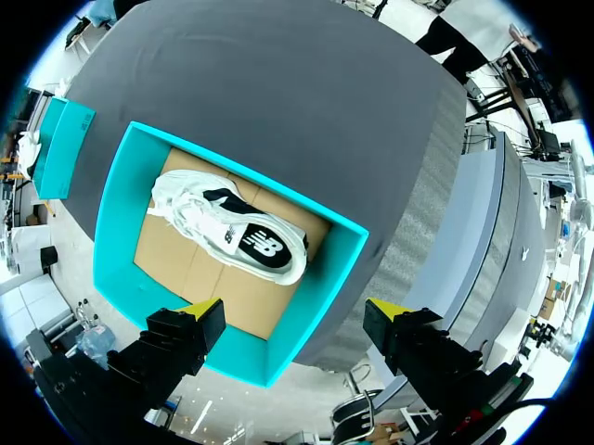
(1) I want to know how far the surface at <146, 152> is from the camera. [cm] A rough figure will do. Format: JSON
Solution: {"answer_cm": 25}
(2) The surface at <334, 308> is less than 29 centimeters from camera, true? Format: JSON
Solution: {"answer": false}
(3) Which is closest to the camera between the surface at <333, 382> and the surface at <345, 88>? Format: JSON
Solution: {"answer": "surface at <345, 88>"}
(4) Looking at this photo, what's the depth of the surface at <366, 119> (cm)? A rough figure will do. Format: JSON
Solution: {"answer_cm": 34}
